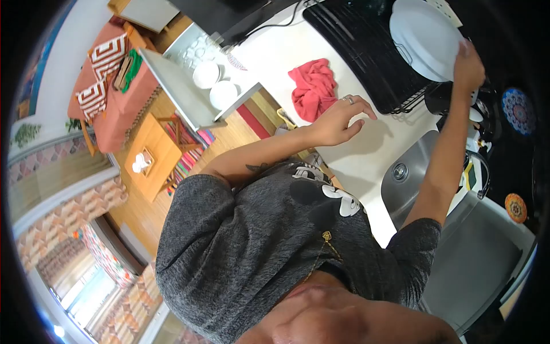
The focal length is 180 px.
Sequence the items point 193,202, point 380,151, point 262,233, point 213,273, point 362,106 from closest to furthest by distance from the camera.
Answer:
point 213,273 → point 262,233 → point 193,202 → point 362,106 → point 380,151

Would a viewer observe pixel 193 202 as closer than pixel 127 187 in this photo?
Yes

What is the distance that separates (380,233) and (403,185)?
1.103ft

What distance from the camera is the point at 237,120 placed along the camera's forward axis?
4.510 feet

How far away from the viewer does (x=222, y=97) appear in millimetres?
760

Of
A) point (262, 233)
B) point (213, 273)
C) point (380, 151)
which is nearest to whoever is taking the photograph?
point (213, 273)

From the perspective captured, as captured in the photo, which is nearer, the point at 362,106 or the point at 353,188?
the point at 362,106

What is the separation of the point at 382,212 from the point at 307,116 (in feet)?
1.391

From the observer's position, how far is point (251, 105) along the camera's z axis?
133.3cm

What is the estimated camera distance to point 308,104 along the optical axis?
0.448 meters

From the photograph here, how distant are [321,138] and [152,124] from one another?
49.56 inches

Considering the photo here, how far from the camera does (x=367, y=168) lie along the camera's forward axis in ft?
1.639

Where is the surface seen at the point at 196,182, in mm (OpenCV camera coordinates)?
(-122, 9, 247)

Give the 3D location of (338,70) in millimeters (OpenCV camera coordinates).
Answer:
(182, -311, 424)

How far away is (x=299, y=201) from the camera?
0.801 feet

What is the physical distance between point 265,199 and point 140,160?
1.212 m

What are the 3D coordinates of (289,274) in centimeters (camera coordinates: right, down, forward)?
(1.3, 10.2, 16.4)

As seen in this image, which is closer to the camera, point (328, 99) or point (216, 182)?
point (216, 182)

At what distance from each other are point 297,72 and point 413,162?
0.695m

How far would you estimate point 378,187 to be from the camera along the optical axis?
20.34 inches

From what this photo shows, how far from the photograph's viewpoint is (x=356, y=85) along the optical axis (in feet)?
1.405

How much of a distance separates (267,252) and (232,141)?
1322mm

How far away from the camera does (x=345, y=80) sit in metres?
0.432
